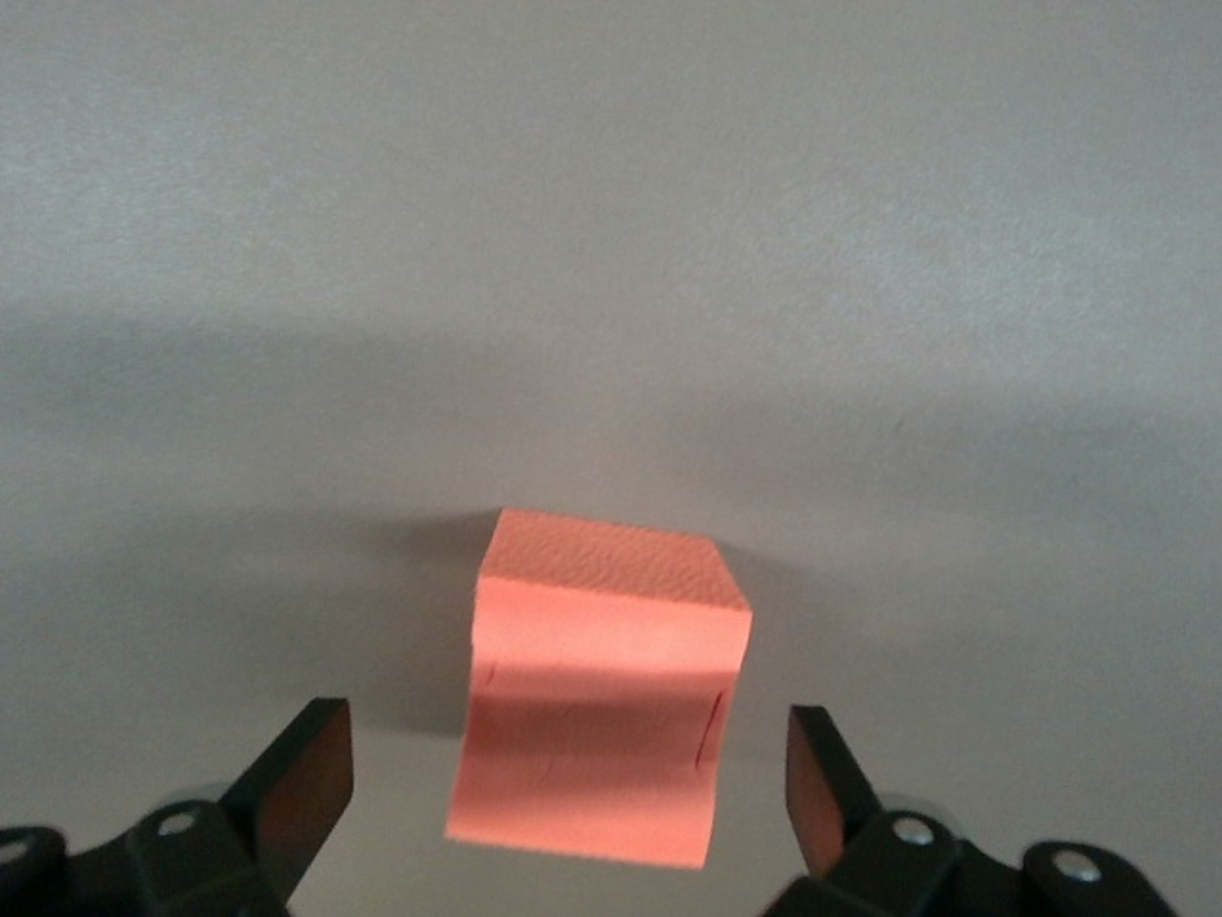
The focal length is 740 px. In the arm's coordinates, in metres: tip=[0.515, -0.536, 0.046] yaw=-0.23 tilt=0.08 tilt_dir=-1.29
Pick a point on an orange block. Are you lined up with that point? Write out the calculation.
Orange block: pixel (608, 635)
Where the gripper would land: (570, 746)
Gap right in the picture ≈ 0.008 m
Gap up in the picture ≈ 0.030 m
Picture right, in the arm's axes = (cos(yaw), sin(yaw)) = (cos(-0.23), sin(-0.23)) = (0.974, -0.228)
Picture up, in the arm's axes = (-sin(yaw), cos(yaw)) = (0.228, 0.974)
Move = gap right × picture right + gap up × picture up = 0.008 × (0.974, -0.228) + 0.030 × (0.228, 0.974) = (0.015, 0.027) m
New position = tip + move = (0.515, -0.536) + (0.015, 0.027) = (0.530, -0.509) m
Distance to move = √(0.015² + 0.027²) = 0.031 m
Lined up (within 0.02 m)? 0.031 ≥ 0.02, so no
